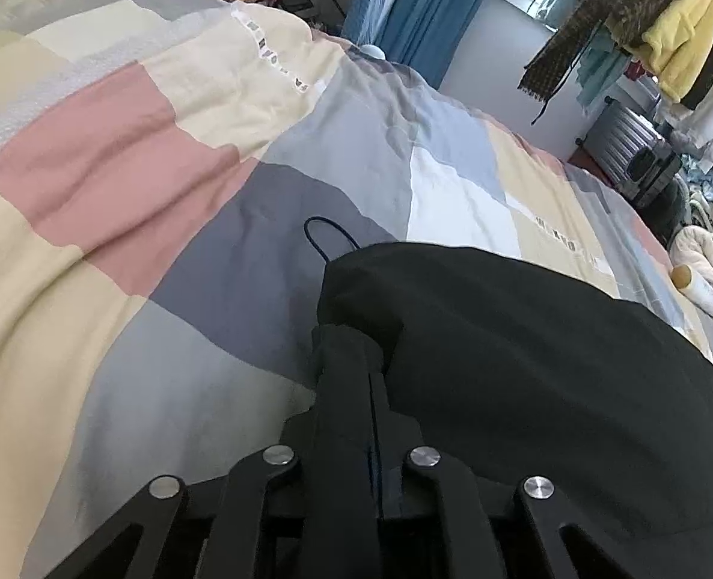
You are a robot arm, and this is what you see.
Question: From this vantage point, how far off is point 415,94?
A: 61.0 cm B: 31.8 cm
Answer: A

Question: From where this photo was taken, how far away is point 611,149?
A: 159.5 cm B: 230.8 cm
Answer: A

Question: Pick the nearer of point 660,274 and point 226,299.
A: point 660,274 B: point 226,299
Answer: B

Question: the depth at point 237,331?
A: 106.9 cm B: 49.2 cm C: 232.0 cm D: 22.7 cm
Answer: D

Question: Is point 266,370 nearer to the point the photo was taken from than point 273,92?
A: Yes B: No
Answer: A

